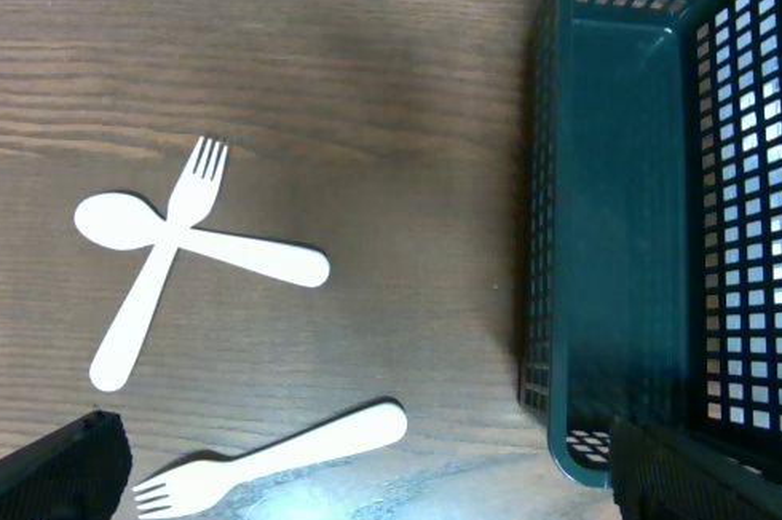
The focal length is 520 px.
[request] Before grasping the fork @ 185,490, what lateral and vertical alignment move is needed? Answer in a sentence.
[reply] Aligning the claw with the fork @ 185,490 in the gripper's own frame takes 9.9 centimeters to the left and 17.5 centimeters down.
[request] How far past the fingertips, in the pointing direction, is the teal basket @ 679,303? Answer in a sentence.
[reply] Only counting the approach direction, the teal basket is forward of the fingertip plane by 20.4 centimeters.
[request] Tool tip moves 20 centimeters along its heading. Still short of the fork @ 185,490 afterwards?
[reply] nope
[request] How far do I need to slide sideways to line up with the teal basket? Answer in a sentence.
[reply] The left/right gap between the gripper fingers and the teal basket measures 19.7 centimeters to the right.
